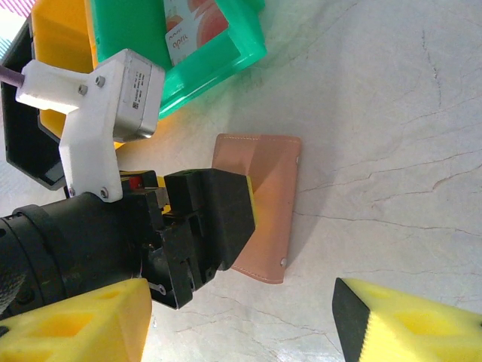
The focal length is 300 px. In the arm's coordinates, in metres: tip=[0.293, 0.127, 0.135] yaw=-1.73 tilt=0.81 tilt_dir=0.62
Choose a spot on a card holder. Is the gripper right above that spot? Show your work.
Card holder: pixel (271, 196)
Where the gripper would land: (354, 247)
Offset right in the image: about -0.049 m
Offset up in the image: about 0.034 m
Image right, in the arm's axes = (cos(yaw), sin(yaw)) = (cos(-1.73), sin(-1.73)) = (-0.159, -0.987)
Image up, in the arm's axes = (-sin(yaw), cos(yaw)) = (0.987, -0.159)
Move = offset right * image right + offset up * image up = -0.049 * (-0.159, -0.987) + 0.034 * (0.987, -0.159) = (0.041, 0.043) m
New position = tip + move = (0.293, 0.127) + (0.041, 0.043) = (0.334, 0.170) m
Distance to move = sqrt(0.041^2 + 0.043^2) = 0.059 m
Lined up (within 0.02 m)? 0.059 >= 0.02, so no
